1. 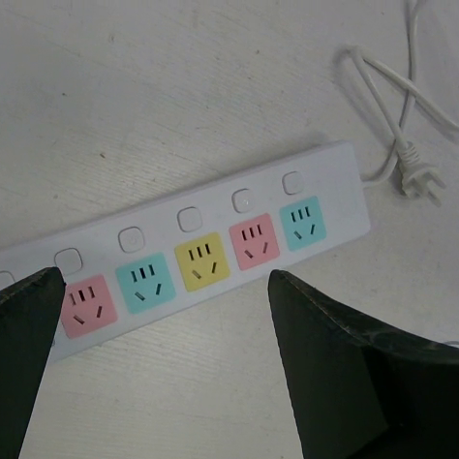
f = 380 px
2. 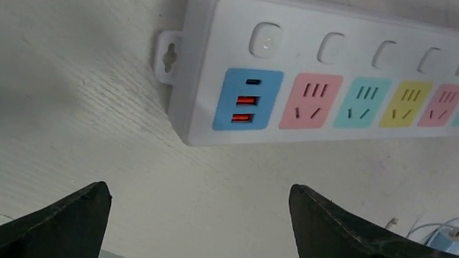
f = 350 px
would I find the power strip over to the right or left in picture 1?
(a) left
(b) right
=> a
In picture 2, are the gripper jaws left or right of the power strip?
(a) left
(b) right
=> a
